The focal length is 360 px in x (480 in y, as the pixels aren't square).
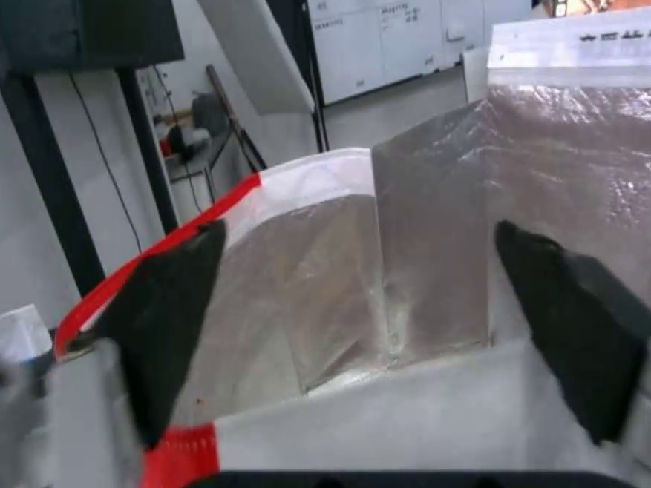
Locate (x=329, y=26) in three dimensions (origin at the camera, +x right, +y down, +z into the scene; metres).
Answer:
(0.032, -1.121, 2.489)

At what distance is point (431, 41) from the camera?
2596mm

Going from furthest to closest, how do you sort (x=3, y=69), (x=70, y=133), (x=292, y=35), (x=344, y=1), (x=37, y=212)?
1. (x=344, y=1)
2. (x=292, y=35)
3. (x=70, y=133)
4. (x=37, y=212)
5. (x=3, y=69)

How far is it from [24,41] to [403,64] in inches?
92.72

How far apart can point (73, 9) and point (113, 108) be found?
1.748 feet

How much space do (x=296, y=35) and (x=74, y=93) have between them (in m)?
0.858

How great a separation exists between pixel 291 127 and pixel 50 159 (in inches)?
86.99

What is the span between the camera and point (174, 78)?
8.425ft

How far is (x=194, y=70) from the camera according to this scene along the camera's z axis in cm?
259.1

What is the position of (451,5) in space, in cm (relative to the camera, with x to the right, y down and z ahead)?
(89.9, -127.3, 254.8)

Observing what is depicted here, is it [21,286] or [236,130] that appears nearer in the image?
[21,286]

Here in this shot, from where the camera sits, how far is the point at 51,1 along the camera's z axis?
0.710 m

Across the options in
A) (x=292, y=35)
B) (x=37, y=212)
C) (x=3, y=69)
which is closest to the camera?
(x=3, y=69)

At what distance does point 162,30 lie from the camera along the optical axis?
1.210 m

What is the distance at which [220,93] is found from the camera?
2.585 m

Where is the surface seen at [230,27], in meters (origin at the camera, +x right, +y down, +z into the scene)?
(-0.402, -0.690, 1.545)

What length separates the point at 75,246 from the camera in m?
0.755

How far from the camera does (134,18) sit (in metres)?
1.027

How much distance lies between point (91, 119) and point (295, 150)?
185.3 cm

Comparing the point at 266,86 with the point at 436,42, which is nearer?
the point at 266,86

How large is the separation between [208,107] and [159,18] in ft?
4.191

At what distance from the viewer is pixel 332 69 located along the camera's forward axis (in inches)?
101.21
